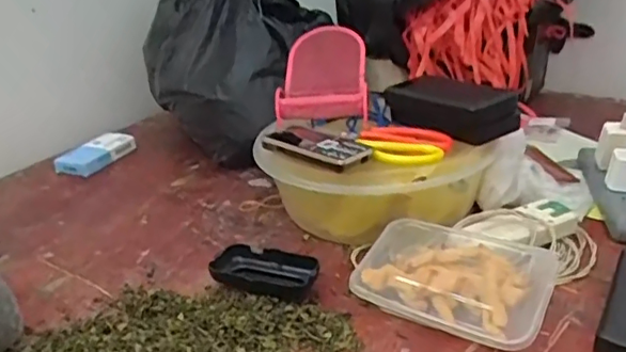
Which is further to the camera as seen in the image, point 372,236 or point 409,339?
point 372,236

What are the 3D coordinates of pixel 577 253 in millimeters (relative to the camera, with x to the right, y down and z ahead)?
(274, 80, 629)

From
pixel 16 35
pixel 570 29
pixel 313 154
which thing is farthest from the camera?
pixel 16 35

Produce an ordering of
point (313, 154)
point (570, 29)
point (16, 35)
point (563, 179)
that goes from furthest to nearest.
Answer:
1. point (16, 35)
2. point (570, 29)
3. point (563, 179)
4. point (313, 154)

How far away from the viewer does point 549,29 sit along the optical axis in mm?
996

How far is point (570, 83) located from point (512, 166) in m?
0.718

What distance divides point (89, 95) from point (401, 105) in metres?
1.343

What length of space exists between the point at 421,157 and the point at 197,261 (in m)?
0.268

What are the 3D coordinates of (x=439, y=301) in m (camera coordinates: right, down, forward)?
(0.114, 0.114, 0.548)

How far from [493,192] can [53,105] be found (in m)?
1.513

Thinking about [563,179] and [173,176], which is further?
[173,176]

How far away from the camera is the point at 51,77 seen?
1785mm

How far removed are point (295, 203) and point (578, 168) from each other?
0.368 meters

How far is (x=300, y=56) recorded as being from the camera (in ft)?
2.790

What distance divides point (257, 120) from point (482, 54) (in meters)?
0.350

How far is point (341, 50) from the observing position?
0.817 m

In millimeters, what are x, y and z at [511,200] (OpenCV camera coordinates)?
(225, 27, 689)

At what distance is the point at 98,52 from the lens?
5.871ft

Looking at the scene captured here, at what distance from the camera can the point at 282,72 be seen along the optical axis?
851 mm

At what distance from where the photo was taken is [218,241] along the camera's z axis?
0.702 meters

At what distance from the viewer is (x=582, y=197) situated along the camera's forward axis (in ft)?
2.324

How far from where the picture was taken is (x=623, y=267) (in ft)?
1.981

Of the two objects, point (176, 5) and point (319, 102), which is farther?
point (176, 5)
